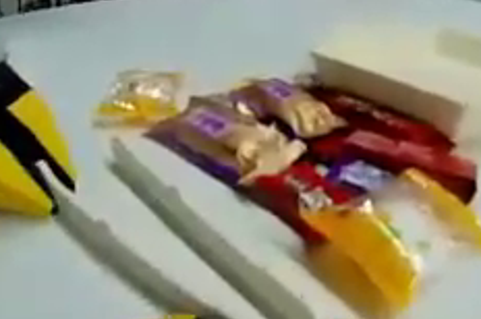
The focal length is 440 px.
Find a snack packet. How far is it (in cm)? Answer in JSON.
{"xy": [144, 98], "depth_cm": 25.9}
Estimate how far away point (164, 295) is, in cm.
13.7
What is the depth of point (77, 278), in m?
0.140
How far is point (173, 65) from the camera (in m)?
0.365
